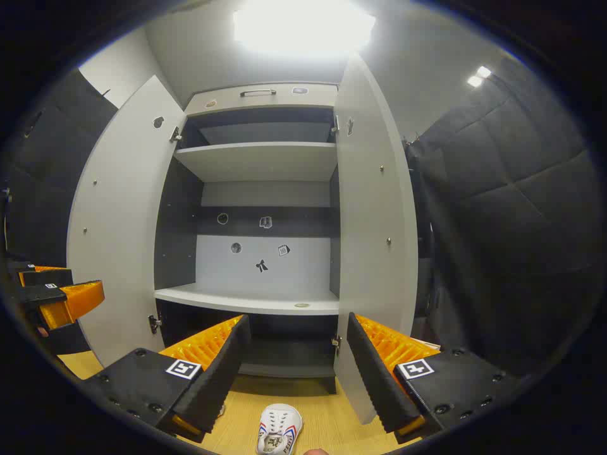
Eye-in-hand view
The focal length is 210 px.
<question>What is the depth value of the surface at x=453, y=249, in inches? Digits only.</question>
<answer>32.0</answer>
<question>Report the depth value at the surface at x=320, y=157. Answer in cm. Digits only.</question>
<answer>53.8</answer>
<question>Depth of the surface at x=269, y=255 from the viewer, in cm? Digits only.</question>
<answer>67.8</answer>
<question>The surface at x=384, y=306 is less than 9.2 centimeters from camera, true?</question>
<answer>No.</answer>
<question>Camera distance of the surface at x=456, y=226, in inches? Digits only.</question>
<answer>30.7</answer>
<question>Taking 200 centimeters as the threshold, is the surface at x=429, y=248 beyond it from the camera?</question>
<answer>No.</answer>
